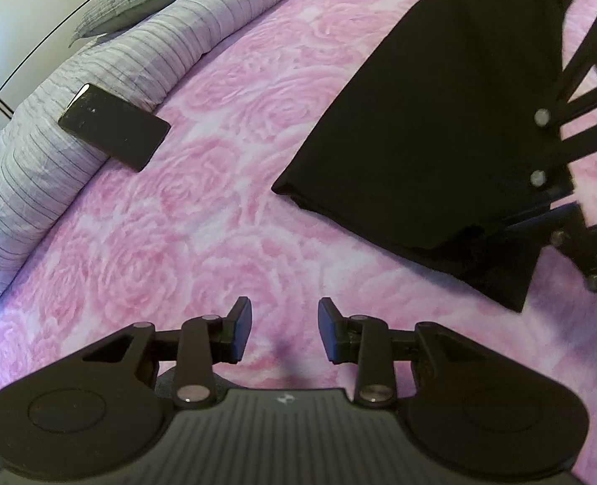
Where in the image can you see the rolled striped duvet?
(27, 179)

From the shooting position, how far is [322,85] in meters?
0.307

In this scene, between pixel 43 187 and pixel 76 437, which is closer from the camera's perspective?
pixel 76 437

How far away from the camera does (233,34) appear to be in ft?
1.415

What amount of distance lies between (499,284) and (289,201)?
0.563ft

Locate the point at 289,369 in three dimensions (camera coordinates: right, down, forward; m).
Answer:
(-0.006, 0.085, 0.196)

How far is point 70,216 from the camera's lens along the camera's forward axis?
0.350m

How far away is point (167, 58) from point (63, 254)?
0.311 metres

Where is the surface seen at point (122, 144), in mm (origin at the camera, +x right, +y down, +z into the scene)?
(-222, -123, 333)

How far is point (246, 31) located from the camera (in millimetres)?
422

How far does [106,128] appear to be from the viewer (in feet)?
1.079

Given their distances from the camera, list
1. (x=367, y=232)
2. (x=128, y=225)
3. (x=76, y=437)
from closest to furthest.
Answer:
1. (x=76, y=437)
2. (x=367, y=232)
3. (x=128, y=225)

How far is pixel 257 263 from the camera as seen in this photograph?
0.235 metres

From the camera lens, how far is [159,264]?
264 millimetres

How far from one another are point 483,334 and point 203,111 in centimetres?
37.1

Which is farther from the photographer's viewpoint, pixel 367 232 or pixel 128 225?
pixel 128 225

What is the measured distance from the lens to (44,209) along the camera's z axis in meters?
0.327

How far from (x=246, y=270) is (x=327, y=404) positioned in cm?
18.1

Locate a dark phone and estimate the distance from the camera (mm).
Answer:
(113, 126), 332 mm
